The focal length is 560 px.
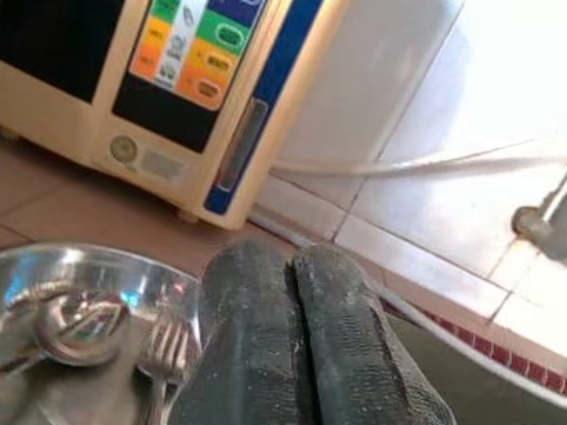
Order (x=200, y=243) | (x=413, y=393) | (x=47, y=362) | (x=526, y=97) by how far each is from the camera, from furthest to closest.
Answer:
1. (x=526, y=97)
2. (x=200, y=243)
3. (x=47, y=362)
4. (x=413, y=393)

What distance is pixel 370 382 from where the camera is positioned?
6.2cm

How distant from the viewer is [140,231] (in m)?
0.392

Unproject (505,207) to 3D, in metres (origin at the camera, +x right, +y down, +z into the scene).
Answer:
(0.222, -0.004, 0.572)

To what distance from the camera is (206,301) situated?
0.079 m

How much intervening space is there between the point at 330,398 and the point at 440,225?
540 mm

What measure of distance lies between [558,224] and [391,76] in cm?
22.3

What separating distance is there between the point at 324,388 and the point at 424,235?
1.766 feet

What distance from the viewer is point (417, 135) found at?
55.6 centimetres

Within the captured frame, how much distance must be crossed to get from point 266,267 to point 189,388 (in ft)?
0.090

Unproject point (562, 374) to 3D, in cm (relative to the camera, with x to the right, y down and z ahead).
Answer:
(27.5, 16.1, 55.5)

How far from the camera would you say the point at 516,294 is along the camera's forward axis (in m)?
0.596

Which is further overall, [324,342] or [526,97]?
[526,97]

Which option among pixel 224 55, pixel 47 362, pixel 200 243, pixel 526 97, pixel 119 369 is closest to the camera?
pixel 47 362

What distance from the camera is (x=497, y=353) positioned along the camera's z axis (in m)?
0.530

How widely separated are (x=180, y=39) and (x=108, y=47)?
5.0cm

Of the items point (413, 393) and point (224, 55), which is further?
point (224, 55)

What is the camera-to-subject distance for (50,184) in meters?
0.392

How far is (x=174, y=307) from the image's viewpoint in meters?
0.287

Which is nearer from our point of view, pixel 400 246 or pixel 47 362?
pixel 47 362

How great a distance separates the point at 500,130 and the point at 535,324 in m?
0.216

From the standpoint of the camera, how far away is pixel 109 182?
443mm

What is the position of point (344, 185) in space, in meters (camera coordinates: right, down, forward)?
(0.060, -0.027, 0.570)
